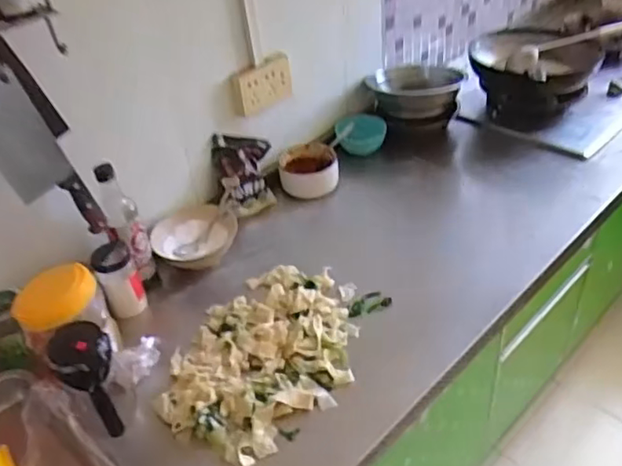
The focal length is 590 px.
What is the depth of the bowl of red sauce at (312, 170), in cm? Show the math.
Edge pixels: (278, 170), (339, 170)
True span ~ 13.1 cm
Span in pixels = 339 - 278 = 61 px
Depth = focal length * true span / span in pixels = 590 * 13.1 / 61 = 126.7 cm
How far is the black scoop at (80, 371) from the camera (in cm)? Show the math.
Edge pixels: (93, 322), (110, 436)
True span ~ 15.2 cm
Span in pixels = sqrt((110 - 93)**2 + (436 - 322)**2) = 115 px
Depth = focal length * true span / span in pixels = 590 * 15.2 / 115 = 78.0 cm
